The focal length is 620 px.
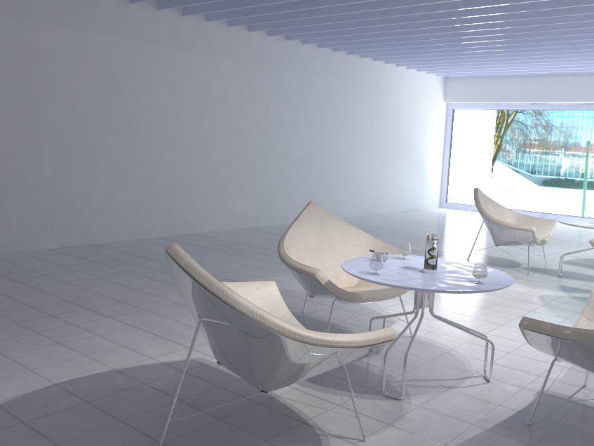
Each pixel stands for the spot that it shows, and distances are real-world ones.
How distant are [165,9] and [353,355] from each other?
17.4ft

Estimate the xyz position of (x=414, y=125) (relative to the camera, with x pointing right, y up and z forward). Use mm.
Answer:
(2080, 1729, 10984)

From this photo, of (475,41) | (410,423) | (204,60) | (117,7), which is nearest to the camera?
(410,423)

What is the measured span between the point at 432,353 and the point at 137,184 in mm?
4159

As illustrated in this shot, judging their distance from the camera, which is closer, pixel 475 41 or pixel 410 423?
pixel 410 423

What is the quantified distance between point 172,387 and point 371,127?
25.2 ft

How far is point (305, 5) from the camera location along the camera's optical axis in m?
6.16

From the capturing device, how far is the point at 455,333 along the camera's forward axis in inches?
153

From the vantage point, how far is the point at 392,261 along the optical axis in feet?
10.8

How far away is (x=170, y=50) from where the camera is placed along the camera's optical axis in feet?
22.1

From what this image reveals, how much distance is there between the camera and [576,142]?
11946mm

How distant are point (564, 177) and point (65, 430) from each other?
1162 cm

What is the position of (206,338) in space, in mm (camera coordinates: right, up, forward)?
(-356, -454, 2453)

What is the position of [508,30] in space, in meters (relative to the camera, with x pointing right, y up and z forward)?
(2.37, 2.16, 6.99)

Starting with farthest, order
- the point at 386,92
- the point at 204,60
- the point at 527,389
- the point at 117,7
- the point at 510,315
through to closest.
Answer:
1. the point at 386,92
2. the point at 204,60
3. the point at 117,7
4. the point at 510,315
5. the point at 527,389

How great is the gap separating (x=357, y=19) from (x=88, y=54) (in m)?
2.80

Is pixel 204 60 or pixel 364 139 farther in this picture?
pixel 364 139

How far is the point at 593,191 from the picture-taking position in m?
11.8

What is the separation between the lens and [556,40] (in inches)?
289

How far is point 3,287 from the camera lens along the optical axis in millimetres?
4423

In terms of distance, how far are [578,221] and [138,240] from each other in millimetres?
4370

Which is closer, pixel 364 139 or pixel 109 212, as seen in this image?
pixel 109 212

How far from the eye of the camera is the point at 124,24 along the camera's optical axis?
6272 millimetres
